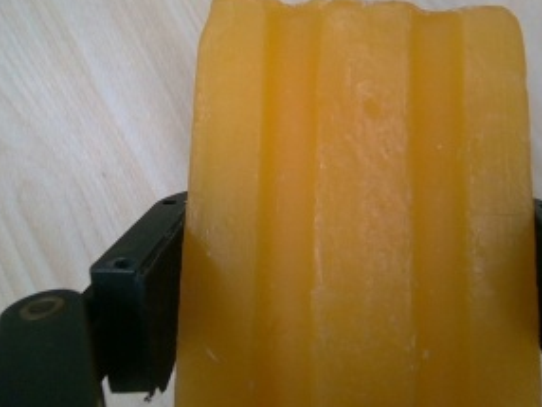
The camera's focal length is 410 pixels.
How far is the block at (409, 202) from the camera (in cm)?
7.7
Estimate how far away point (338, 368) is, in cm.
7.1
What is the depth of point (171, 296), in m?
0.074
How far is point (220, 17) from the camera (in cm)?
8.1
